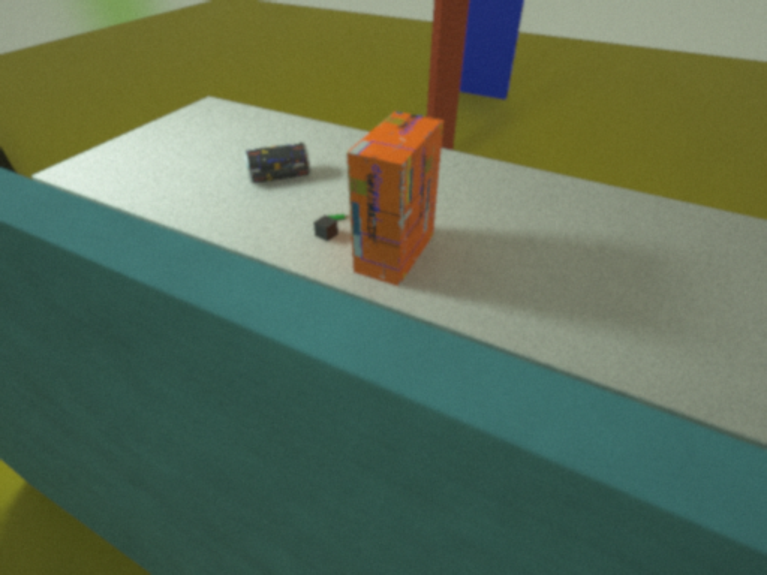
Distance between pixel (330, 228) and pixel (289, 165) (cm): 21.4 cm
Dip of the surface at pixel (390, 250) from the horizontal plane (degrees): 90 deg
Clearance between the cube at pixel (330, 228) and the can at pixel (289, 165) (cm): 17.5 cm
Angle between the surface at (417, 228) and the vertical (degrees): 0 deg
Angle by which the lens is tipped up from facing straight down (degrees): 48 deg
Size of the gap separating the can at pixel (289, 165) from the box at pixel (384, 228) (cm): 22.7 cm
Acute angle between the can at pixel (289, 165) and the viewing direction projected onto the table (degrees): 72 deg
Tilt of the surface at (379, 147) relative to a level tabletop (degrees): 0 deg
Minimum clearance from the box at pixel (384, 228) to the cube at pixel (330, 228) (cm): 7.2 cm
